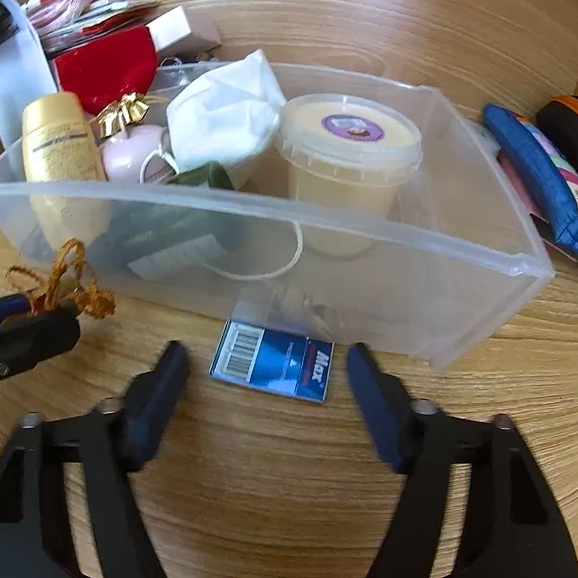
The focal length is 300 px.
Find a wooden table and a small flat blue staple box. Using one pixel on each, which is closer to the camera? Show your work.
Wooden table: pixel (317, 482), depth ≈ 9.1 cm
Small flat blue staple box: pixel (273, 364), depth ≈ 11.5 cm
Depths: 9.1 < 11.5
Closer: wooden table
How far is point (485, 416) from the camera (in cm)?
9.9
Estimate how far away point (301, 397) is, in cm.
10.8
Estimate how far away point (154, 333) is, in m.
0.129
